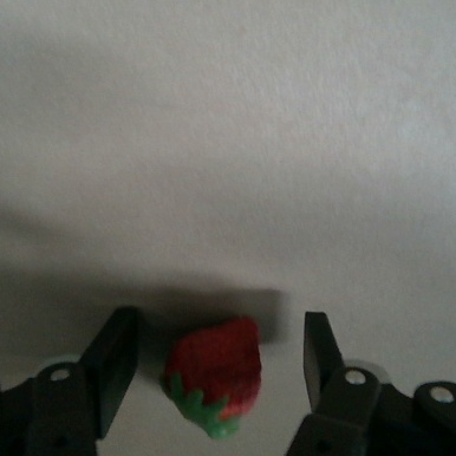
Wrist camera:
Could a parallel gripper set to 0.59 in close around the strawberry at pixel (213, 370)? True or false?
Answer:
False
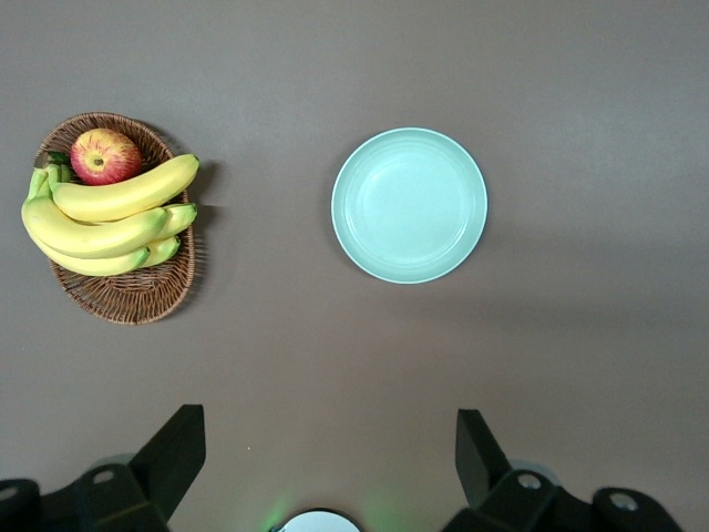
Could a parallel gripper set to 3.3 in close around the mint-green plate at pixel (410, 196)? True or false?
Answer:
False
